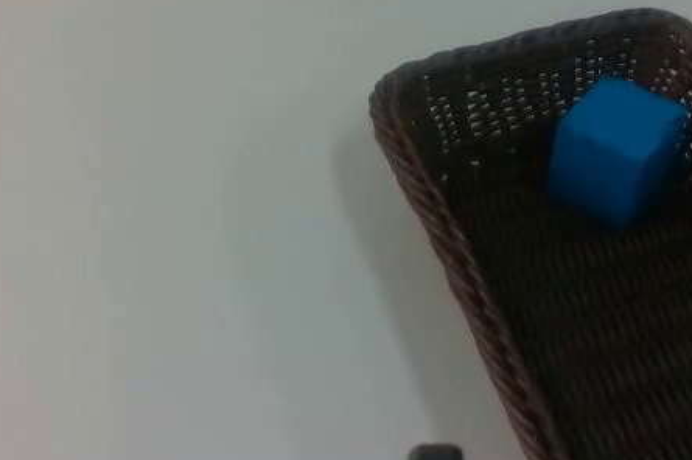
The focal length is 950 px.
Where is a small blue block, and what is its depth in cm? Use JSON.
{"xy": [615, 148], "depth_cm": 47.5}
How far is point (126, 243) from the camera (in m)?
0.518
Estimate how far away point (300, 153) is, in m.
0.564
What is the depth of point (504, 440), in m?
0.441
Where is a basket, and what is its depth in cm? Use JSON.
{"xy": [691, 365], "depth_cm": 46.1}
